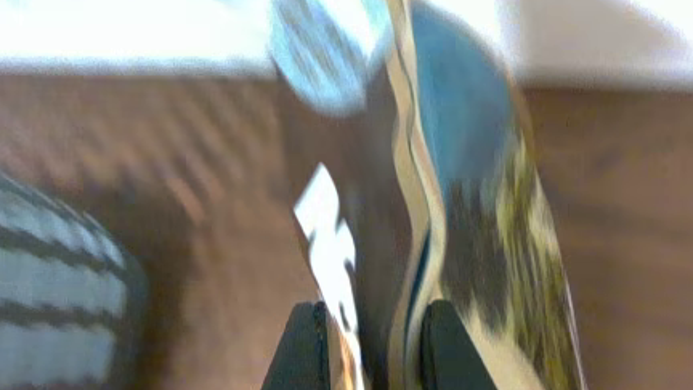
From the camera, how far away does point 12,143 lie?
0.438 m

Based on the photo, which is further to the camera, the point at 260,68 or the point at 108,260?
the point at 260,68

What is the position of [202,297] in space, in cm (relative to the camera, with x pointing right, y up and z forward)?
(-9.4, -6.7, 35.7)

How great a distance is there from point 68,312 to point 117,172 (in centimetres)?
14.5

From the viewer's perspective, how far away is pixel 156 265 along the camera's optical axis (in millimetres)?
373

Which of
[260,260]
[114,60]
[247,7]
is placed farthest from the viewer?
[114,60]

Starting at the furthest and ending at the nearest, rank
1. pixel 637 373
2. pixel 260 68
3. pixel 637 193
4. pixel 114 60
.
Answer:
pixel 114 60 > pixel 260 68 > pixel 637 193 > pixel 637 373

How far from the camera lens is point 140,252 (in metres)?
0.379

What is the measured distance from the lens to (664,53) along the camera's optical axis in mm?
288

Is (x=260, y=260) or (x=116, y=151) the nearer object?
(x=260, y=260)

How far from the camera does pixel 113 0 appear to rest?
34.1 centimetres

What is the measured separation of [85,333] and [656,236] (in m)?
0.324

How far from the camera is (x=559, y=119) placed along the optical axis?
32.2cm

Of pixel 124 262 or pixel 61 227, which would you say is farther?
pixel 124 262

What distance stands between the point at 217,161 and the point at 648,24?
0.291 metres

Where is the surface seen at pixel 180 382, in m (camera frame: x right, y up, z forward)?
(-0.104, -0.118, 0.345)

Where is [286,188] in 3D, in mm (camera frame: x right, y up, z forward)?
(-40, 5, 362)

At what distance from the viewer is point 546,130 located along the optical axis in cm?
32.3

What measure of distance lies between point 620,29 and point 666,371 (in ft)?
0.617

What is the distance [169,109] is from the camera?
40.6 centimetres

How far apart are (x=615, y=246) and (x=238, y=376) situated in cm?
24.1

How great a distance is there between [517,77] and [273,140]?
17.5 cm

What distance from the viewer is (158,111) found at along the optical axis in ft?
1.342
